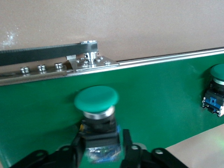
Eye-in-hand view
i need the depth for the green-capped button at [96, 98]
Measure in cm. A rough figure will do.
13 cm
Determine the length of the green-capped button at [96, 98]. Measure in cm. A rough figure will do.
4 cm
